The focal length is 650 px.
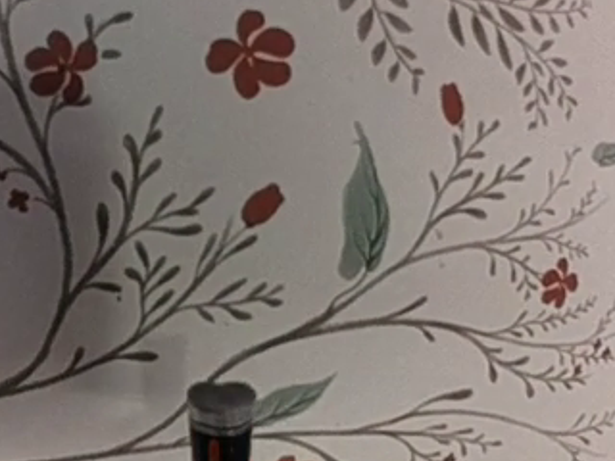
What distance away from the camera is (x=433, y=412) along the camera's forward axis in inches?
6.32

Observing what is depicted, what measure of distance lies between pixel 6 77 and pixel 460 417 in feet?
0.442

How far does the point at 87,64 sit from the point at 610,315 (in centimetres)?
16.1

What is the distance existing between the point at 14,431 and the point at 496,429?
12.4cm

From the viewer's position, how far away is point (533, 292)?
6.56 inches

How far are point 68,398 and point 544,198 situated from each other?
0.399ft

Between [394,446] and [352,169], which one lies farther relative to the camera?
[394,446]

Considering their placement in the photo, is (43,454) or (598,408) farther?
(598,408)

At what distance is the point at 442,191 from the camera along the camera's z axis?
146 millimetres

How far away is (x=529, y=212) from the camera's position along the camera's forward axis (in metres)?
0.160

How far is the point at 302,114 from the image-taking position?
128 mm

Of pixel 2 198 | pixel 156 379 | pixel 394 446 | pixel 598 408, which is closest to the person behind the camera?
pixel 2 198

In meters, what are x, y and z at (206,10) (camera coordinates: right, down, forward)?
(-0.018, -0.041, 0.115)

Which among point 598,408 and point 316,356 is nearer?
point 316,356

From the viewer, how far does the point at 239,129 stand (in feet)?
0.403

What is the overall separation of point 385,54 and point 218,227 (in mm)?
50

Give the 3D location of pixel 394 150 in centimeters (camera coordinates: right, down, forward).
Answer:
(1.9, -1.7, 13.9)

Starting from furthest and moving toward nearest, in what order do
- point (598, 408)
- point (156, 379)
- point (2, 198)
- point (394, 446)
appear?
1. point (598, 408)
2. point (394, 446)
3. point (156, 379)
4. point (2, 198)

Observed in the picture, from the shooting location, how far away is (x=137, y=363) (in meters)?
0.125

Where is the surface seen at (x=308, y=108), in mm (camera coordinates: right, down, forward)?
(0, -24, 128)

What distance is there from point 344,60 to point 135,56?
42 millimetres

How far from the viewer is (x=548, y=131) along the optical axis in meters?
0.157

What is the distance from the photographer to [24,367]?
0.377 feet
